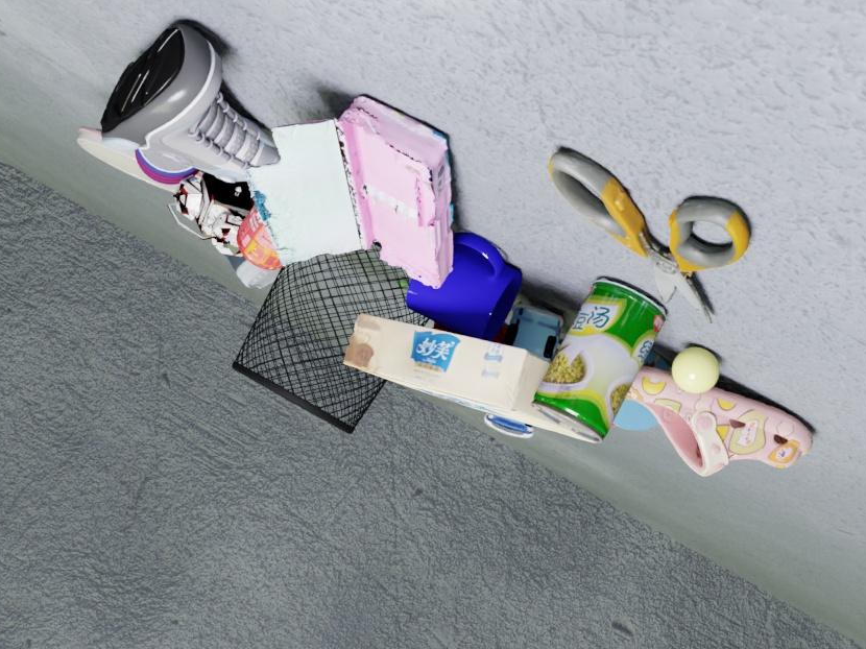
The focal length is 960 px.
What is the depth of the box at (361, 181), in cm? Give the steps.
Opposite edges: (246, 181), (452, 181)
Real size ≈ 16.7 cm
Size in pixels = 452 - 246 = 206 px
Depth = focal length × real size / size in pixels = 960 × 16.7 / 206 = 77.8 cm
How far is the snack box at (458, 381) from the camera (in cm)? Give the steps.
Opposite edges: (344, 363), (594, 436)
Real size ≈ 24.5 cm
Size in pixels = √((594 - 344)² + (436 - 363)²) = 260 px
Depth = focal length × real size / size in pixels = 960 × 24.5 / 260 = 90.5 cm
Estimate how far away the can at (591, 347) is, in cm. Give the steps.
Opposite edges: (632, 285), (563, 420)
Real size ≈ 12.4 cm
Size in pixels = √((632 - 563)² + (420 - 285)²) = 152 px
Depth = focal length × real size / size in pixels = 960 × 12.4 / 152 = 78.3 cm
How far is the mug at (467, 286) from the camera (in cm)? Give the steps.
Opposite edges: (409, 280), (496, 336)
Real size ≈ 9.7 cm
Size in pixels = √((496 - 409)² + (336 - 280)²) = 103 px
Depth = focal length × real size / size in pixels = 960 × 9.7 / 103 = 90.4 cm
